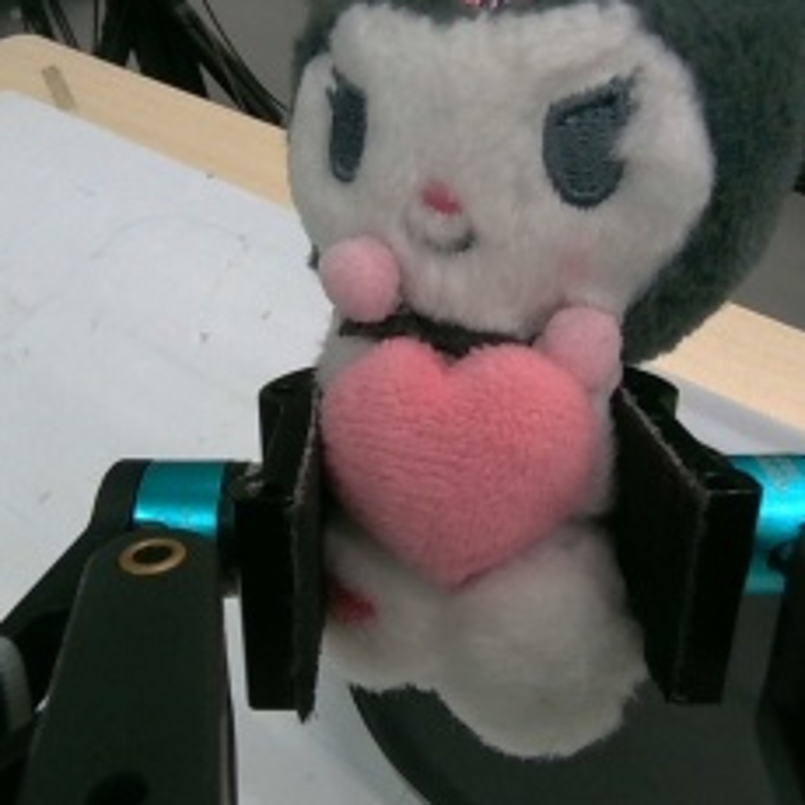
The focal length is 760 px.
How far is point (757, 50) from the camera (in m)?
0.071
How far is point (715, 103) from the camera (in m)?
0.072
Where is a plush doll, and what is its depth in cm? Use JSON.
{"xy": [547, 124], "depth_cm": 7.4}
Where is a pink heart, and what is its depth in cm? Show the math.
Pixel: (460, 442)
Edges: (359, 524), (554, 364)
Size in the image = √((554 − 359)² + (524 − 364)²) = 252 px
Actual size ≈ 2.8 cm
Distance from the camera = focal length × actual size / size in the image = 760 × 2.8 / 252 = 8.4 cm
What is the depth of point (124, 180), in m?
0.442
